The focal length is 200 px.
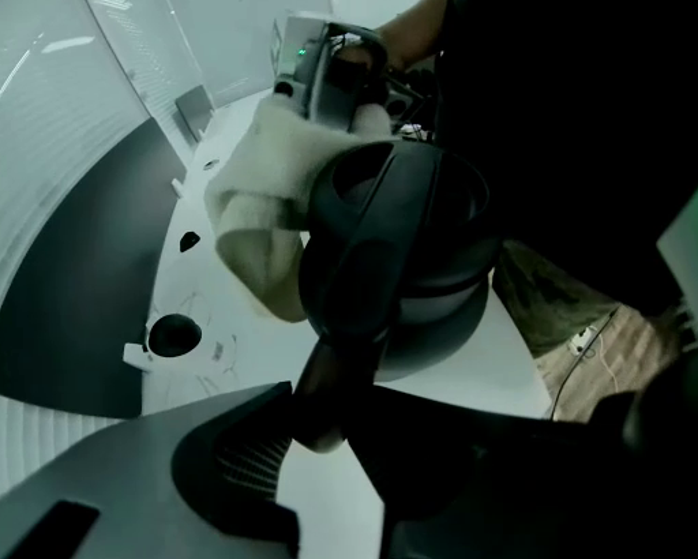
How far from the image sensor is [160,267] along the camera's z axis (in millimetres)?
354

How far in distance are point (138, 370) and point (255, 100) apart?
171.8cm

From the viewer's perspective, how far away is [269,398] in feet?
0.234

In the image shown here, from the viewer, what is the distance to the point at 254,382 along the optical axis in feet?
0.788

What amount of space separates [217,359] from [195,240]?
315 millimetres

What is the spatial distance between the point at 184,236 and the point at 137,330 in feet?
0.839

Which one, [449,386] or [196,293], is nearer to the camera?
[449,386]

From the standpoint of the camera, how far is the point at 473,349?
0.256m

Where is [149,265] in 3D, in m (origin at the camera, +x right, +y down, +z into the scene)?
(-0.428, -0.034, 0.323)

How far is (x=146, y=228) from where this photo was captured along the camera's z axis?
333mm

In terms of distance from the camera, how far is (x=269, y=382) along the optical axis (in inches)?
9.49

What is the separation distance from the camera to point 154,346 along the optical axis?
0.160 metres

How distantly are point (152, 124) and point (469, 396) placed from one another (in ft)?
3.309

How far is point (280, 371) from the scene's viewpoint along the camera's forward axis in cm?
24.9

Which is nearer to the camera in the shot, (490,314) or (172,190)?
(490,314)

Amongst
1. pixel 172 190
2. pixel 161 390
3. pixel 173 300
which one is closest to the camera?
pixel 161 390

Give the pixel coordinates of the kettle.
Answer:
(427, 250)

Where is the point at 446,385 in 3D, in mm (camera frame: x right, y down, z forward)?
(126, 131, 236)
